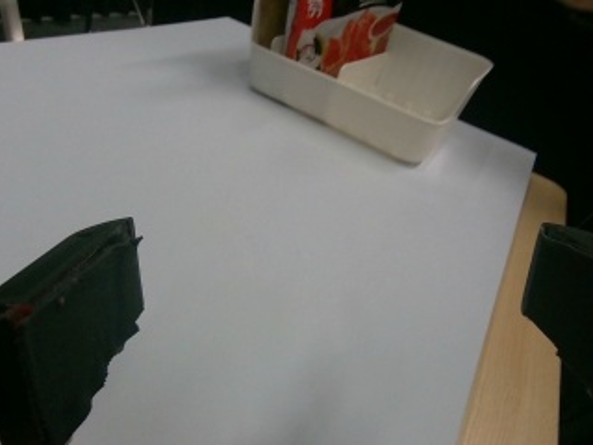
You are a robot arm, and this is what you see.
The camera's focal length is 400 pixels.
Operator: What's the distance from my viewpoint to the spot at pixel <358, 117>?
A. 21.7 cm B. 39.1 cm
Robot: B
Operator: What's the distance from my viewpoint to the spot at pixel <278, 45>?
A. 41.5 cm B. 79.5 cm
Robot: A
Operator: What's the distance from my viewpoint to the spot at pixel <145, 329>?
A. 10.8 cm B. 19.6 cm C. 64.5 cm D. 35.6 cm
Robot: B
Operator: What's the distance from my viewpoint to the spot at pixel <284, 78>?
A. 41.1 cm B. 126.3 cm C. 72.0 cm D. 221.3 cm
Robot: A
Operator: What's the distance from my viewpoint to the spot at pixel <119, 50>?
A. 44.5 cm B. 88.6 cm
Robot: A
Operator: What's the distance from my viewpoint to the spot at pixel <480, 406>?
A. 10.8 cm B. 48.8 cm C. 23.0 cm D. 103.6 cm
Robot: C
